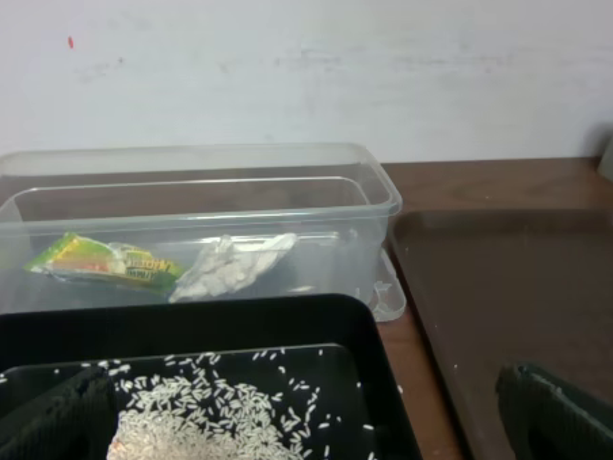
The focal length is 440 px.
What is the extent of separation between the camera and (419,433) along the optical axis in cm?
26.8

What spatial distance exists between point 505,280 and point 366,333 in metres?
0.172

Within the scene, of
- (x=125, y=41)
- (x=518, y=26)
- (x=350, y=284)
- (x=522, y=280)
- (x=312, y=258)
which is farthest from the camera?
(x=518, y=26)

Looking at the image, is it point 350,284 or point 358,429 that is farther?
point 350,284

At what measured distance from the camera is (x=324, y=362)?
0.312m

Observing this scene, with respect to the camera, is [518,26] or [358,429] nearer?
[358,429]

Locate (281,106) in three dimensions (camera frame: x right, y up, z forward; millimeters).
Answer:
(-33, 162, 579)

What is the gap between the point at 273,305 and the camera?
0.308 metres

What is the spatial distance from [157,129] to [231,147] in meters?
0.224

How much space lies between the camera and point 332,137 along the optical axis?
0.608 meters

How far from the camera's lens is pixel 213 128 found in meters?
0.584

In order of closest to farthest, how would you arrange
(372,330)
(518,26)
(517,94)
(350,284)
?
(372,330), (350,284), (518,26), (517,94)

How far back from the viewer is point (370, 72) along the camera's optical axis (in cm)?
56.9

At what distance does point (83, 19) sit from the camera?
19.89 inches

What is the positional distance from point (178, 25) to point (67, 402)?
0.527 metres

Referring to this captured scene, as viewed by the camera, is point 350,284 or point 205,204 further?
point 205,204

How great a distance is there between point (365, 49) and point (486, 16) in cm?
15.6

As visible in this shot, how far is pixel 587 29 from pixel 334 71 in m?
0.336

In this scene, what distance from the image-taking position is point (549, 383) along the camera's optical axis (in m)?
0.077

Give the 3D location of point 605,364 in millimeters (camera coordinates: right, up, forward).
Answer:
(215, -96, 314)

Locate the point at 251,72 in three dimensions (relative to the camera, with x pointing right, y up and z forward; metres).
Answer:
(-0.069, 0.198, 0.554)

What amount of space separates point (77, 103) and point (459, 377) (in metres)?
0.532

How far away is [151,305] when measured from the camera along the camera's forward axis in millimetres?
300
